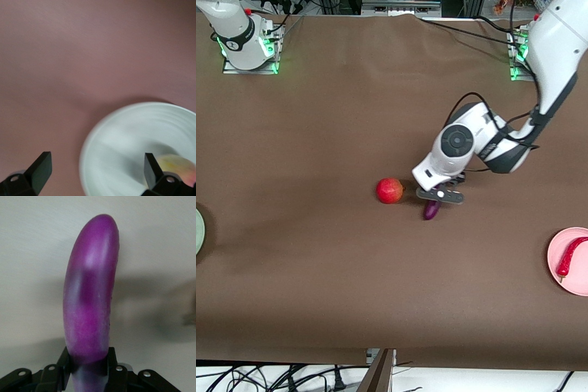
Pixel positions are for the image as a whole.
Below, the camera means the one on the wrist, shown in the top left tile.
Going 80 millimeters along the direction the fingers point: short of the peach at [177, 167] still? no
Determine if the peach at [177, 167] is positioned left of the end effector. no
